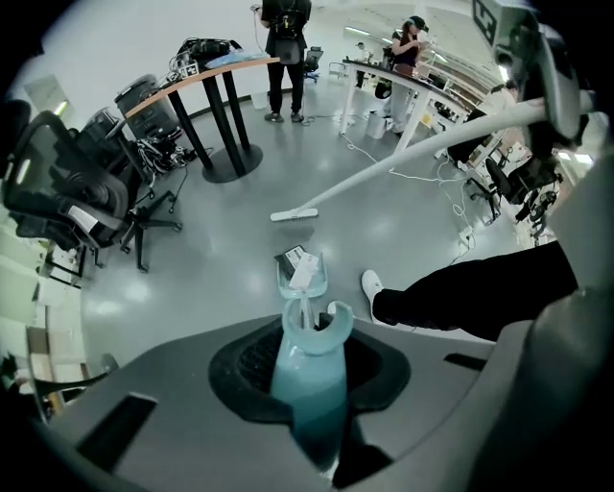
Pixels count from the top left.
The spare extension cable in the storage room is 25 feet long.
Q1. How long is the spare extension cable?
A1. 25 feet

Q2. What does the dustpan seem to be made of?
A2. Plastic

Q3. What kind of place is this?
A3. It looks like an indoor office or lab workspace with a smooth grey floor.

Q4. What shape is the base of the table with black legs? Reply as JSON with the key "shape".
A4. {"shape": "round"}

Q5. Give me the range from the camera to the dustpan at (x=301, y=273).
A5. 76.5 cm

